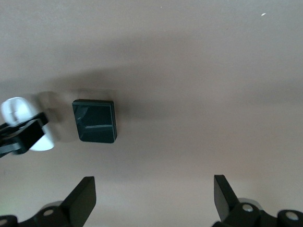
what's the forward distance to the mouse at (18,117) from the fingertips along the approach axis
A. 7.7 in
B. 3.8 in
A
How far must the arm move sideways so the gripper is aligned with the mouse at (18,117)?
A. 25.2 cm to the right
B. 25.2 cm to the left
B
